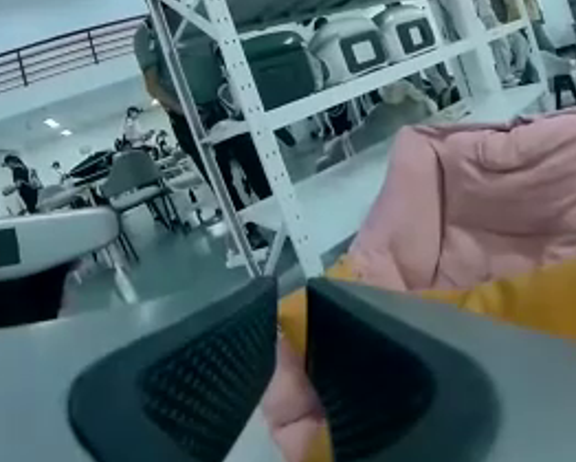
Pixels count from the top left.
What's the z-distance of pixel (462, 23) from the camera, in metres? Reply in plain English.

1.836 metres, roughly.

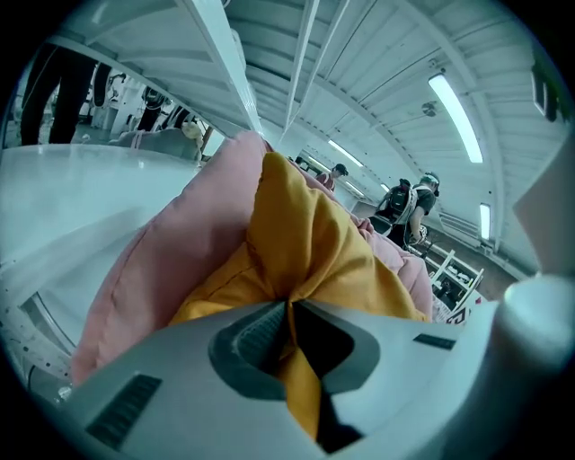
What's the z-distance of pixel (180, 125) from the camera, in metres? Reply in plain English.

0.710 metres, roughly.

